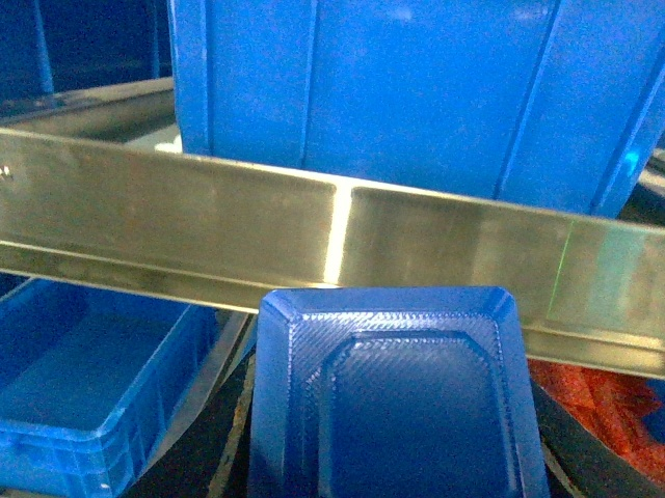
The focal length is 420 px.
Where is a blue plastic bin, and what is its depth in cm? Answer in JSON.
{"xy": [393, 391], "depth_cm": 6.6}
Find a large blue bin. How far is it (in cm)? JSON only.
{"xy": [515, 101], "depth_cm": 26.3}
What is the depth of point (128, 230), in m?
0.259
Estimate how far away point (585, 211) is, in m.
0.295
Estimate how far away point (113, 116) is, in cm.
35.7
